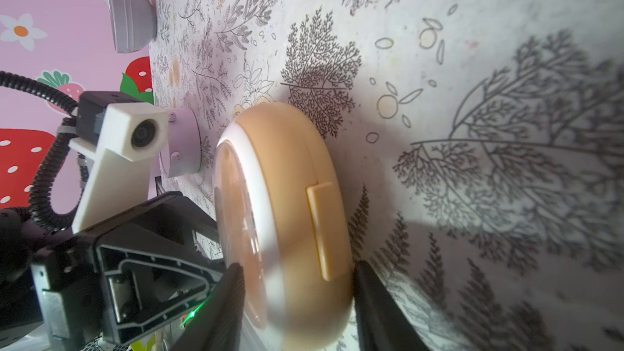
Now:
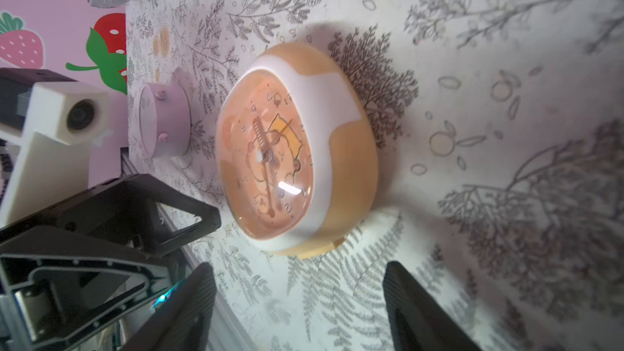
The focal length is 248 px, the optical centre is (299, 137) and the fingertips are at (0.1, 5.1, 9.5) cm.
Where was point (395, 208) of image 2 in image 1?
[359, 181]
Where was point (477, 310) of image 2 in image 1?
[444, 277]
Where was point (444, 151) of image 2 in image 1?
[390, 113]
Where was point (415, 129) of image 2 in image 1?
[364, 97]
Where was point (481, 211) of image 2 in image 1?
[431, 167]
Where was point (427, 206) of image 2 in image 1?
[385, 174]
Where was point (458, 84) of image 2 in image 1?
[391, 42]
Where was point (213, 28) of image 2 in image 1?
[207, 49]
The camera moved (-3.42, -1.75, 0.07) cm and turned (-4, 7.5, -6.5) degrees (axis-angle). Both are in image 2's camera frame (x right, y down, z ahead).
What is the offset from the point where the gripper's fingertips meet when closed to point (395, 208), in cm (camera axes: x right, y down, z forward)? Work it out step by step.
Match in image 1: (359, 181)
Lens distortion: small
With the camera's turn undone = (359, 181) rotated by (4, -7.5, 6.5) degrees = (321, 167)
Disparity in x = 321 − 395 = -74 px
Pixels from centre = 321 − 299 = 22 px
Depth = (focal length × move right − pixels from centre × move ahead) / disparity = (248 × (-3.42) − 22 × 0.07) / (-74) = (-848.16 − 1.54) / (-74) = -849.7 / (-74) = 11.5 cm
Right of the camera ≈ 4.5 cm
Down from the camera ≈ 3.1 cm
Offset = (right, down, depth) − fingertips = (4.5, 3.1, 11.5) − (0.1, 5.1, 9.5) = (4.4, -2.0, 2.0) cm
Between the fingers? no
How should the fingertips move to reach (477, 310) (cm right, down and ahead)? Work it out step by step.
Match in image 1: (444, 277)
Lens distortion: small
With the camera's turn undone = (444, 277) rotated by (4, -7.5, 6.5) degrees = (385, 260)
Disparity in x = 385 − 477 = -92 px
Pixels from centre = 385 − 299 = 86 px
Depth = (focal length × move right − pixels from centre × move ahead) / disparity = (248 × (-3.42) − 86 × 0.07) / (-92) = (-848.16 − 6.02) / (-92) = -854.18 / (-92) = 9.3 cm
Right of the camera ≈ 6.7 cm
Down from the camera ≈ 6.1 cm
Offset = (right, down, depth) − fingertips = (6.7, 6.1, 9.3) − (0.1, 5.1, 9.5) = (6.6, 1.0, -0.2) cm
Between the fingers? no
